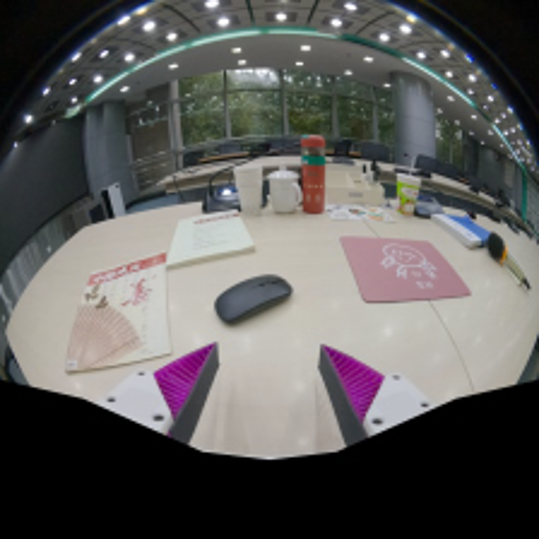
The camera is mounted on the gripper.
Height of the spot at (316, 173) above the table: 0.117 metres
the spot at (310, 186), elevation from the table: 0.081 metres
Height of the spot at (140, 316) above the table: 0.000 metres
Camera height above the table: 0.209 metres
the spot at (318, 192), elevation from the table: 0.063 metres
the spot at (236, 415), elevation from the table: 0.000 metres
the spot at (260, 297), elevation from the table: 0.023 metres
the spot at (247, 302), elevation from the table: 0.021 metres
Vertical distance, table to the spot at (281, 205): 0.029 metres
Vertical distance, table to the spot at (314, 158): 0.158 metres
